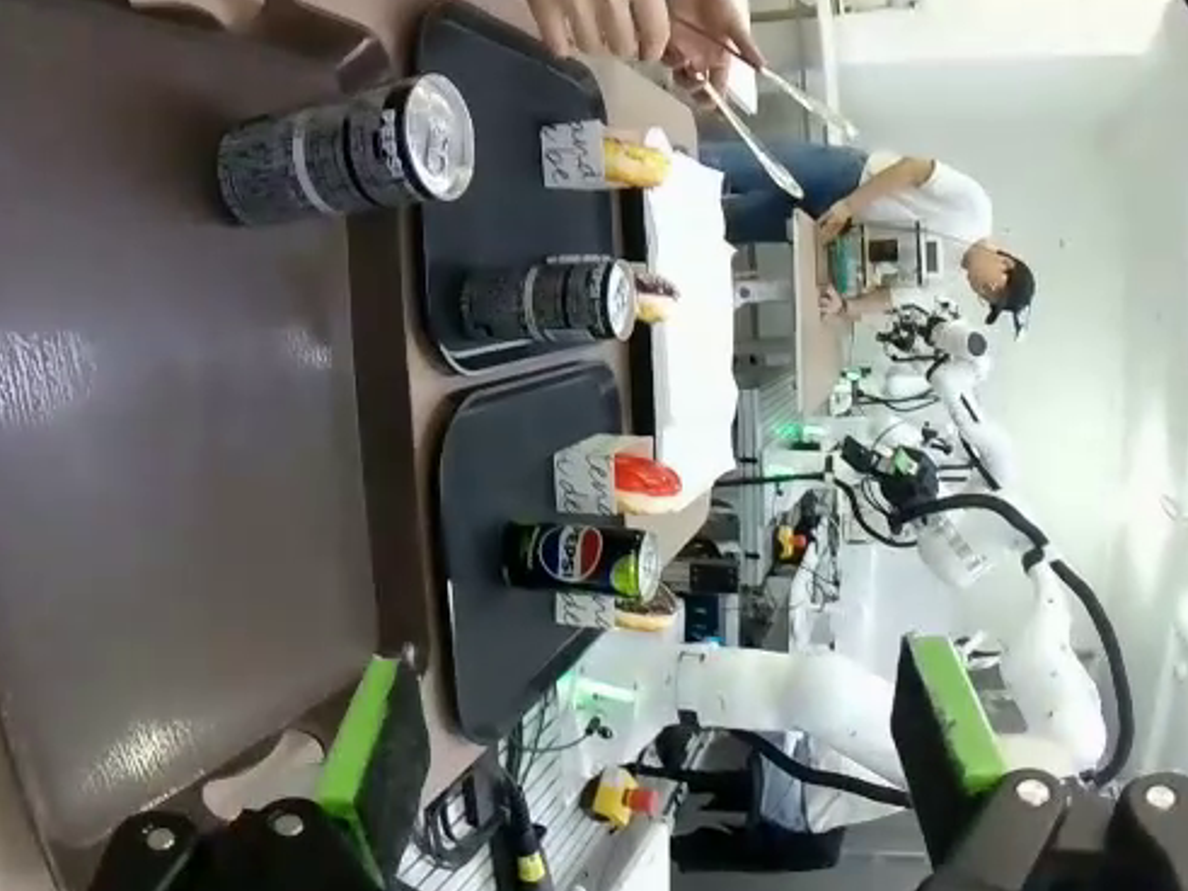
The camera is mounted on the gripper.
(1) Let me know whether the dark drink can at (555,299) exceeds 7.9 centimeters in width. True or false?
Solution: false
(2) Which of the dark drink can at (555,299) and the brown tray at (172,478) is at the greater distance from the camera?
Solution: The dark drink can is farther.
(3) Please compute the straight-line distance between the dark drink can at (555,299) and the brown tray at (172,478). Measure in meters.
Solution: Close to 0.277 meters.
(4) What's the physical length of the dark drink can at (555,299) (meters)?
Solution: Around 0.115 meters, longest side.
